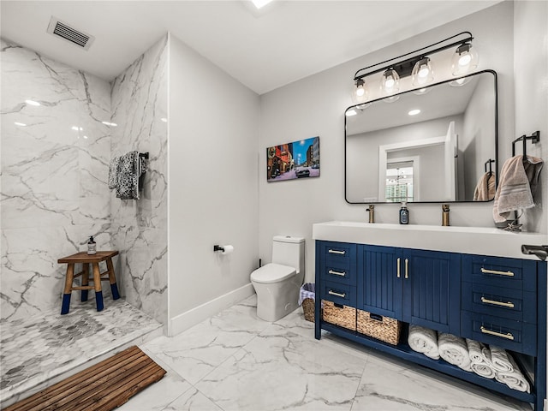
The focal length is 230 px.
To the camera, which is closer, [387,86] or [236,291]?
[387,86]

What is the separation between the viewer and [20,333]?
185 centimetres

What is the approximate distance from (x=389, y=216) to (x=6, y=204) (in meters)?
3.43

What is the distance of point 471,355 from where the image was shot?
53.1 inches

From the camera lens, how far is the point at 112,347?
5.49 feet

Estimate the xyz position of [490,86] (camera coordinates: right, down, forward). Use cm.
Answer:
(159, -87, 168)

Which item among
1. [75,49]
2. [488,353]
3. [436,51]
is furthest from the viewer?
[75,49]

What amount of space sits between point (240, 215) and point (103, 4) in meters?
2.07

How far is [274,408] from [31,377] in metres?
1.48

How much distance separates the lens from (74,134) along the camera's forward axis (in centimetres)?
243

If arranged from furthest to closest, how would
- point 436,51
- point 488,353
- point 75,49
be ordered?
point 75,49, point 436,51, point 488,353

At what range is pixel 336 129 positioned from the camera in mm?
2355

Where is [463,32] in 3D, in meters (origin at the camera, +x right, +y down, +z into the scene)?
(1.46, -1.33, 1.75)

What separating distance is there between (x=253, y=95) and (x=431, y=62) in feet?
6.14

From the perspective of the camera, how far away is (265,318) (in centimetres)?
220

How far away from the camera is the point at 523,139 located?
4.43 feet

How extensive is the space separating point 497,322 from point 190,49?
304 centimetres

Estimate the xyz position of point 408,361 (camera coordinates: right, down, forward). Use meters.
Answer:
(0.96, 1.12, 1.63)

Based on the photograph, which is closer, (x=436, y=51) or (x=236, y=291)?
(x=436, y=51)

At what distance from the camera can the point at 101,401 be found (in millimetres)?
1294

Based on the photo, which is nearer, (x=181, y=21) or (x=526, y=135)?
(x=526, y=135)

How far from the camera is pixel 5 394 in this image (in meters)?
1.25

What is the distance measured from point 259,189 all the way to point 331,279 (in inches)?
60.0
